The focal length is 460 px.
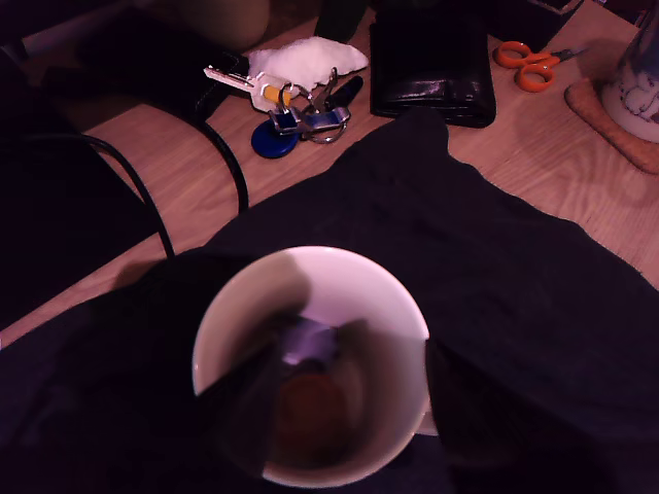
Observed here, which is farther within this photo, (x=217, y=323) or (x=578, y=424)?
(x=578, y=424)

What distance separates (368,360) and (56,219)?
7.08 inches

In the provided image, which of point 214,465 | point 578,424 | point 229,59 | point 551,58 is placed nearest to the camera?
point 214,465

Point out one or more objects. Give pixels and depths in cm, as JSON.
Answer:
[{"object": "black wallet", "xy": [428, 61], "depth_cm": 32.7}, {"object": "copper-brown coffee capsule", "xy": [308, 411], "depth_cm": 21.6}, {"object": "coffee cup", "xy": [350, 283], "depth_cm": 18.3}]

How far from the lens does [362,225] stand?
24.8cm

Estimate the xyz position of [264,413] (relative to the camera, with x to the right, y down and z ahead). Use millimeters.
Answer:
(-16, 38, 108)

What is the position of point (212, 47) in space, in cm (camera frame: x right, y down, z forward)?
(-8.2, -13.9, 31.9)

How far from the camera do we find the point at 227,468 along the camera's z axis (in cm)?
8.6

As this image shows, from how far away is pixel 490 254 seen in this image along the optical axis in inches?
9.57

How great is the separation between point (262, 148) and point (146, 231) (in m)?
0.087

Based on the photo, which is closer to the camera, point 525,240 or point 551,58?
point 525,240

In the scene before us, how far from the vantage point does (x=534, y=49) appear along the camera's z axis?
0.382m

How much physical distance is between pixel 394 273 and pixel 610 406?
0.406 ft

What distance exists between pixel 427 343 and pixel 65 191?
22.3cm

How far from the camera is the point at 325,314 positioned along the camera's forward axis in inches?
8.19

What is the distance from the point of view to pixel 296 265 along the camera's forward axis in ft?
0.582

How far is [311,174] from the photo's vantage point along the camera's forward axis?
0.966 ft

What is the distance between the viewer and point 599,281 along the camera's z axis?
0.866 feet
